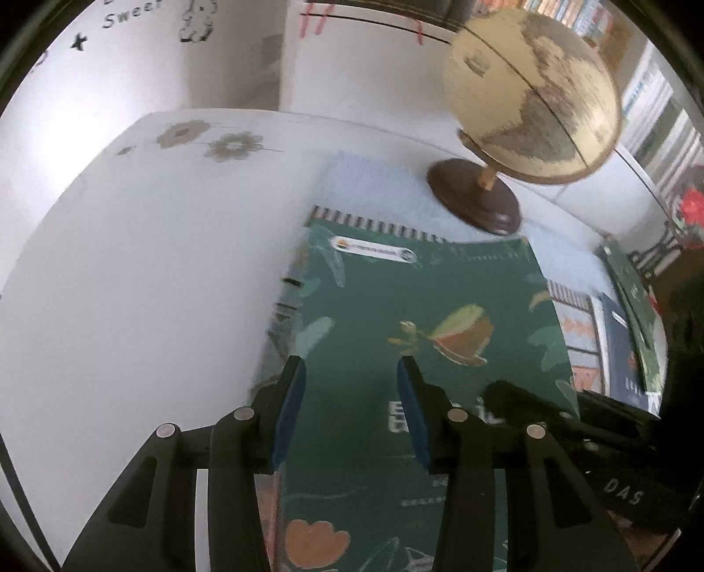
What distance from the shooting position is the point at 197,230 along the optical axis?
216 millimetres

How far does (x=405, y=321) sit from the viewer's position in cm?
15.5

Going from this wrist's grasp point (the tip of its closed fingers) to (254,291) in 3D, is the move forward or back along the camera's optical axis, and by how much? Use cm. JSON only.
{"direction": "forward", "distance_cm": 6.7}

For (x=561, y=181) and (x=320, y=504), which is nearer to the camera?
(x=320, y=504)

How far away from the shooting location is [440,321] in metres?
0.16

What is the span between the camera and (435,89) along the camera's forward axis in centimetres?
28.1

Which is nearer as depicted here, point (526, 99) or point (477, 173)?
point (526, 99)

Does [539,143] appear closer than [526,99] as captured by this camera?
No

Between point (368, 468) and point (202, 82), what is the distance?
216.7cm

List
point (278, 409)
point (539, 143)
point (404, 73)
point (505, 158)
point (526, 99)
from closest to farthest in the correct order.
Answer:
point (278, 409) < point (526, 99) < point (539, 143) < point (505, 158) < point (404, 73)

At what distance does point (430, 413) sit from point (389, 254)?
4.66 inches

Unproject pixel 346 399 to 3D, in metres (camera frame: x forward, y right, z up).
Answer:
(0.129, -0.002, -0.053)

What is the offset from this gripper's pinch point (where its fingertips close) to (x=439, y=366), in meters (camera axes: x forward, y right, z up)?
(0.012, 0.051, -0.006)

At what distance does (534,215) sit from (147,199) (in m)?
0.52

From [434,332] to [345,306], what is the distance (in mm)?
54

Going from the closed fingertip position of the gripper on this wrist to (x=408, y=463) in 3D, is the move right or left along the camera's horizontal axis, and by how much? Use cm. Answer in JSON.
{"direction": "right", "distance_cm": 3.0}

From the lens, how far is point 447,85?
19.6cm

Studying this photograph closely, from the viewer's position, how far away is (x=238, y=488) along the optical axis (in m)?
0.05

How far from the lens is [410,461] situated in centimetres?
11.4

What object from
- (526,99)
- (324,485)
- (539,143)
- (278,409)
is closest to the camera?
(278,409)

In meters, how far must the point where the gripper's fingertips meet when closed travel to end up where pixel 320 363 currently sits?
0.01

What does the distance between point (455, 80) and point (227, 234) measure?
255 millimetres

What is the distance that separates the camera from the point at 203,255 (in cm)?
20.5

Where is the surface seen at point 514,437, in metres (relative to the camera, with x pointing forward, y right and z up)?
(0.067, 0.054, -0.047)

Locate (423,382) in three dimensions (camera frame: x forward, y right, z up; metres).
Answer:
(0.100, 0.029, -0.035)

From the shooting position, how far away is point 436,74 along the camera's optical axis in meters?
0.26

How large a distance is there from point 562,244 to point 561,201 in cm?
14.3
